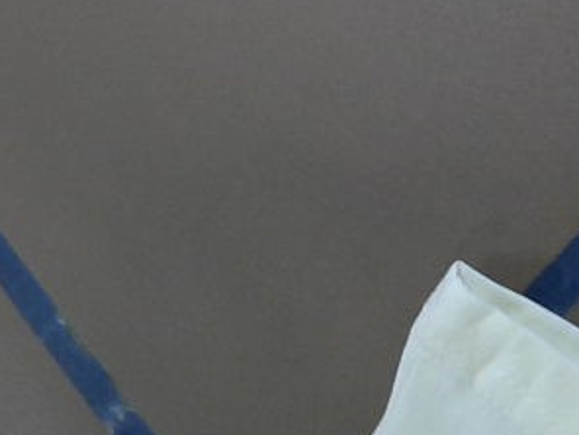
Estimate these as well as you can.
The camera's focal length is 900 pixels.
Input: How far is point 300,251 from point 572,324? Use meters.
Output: 0.071 m
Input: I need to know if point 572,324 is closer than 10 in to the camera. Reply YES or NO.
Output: YES
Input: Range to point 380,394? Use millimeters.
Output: 219 mm
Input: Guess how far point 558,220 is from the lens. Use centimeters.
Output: 20.1 cm
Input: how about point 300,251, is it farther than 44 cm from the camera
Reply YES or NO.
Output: NO
